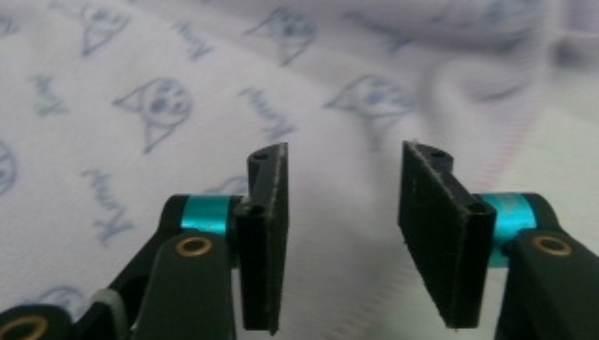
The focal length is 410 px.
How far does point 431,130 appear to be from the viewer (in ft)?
0.39

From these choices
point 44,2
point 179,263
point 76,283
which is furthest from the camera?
point 44,2

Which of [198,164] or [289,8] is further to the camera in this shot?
[289,8]

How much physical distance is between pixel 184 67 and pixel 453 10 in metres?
0.10

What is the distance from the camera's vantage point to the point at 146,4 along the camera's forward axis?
17.8cm

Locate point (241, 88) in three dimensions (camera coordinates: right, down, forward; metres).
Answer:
(-0.020, -0.029, 0.145)

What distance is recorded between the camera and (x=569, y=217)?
11.9cm

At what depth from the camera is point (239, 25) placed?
0.547 ft

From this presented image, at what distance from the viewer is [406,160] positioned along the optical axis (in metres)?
0.09

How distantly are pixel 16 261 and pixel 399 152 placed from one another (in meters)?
0.10

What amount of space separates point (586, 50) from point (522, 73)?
0.03 m

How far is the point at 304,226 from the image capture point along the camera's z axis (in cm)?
11.4

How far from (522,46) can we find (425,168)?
0.10 metres

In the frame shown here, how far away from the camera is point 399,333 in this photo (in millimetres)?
108

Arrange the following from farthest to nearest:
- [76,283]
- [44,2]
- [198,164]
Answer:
[44,2], [198,164], [76,283]

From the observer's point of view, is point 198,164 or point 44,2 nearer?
point 198,164

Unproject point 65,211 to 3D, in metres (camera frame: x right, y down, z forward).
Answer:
(-0.065, 0.012, 0.115)

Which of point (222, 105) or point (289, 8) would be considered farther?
point (289, 8)

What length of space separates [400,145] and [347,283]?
1.64 inches

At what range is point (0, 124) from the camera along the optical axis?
0.475 ft

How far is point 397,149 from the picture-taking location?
11.6cm

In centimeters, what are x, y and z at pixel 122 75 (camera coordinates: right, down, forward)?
(-6.7, -3.6, 15.6)

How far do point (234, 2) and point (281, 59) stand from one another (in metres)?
0.04
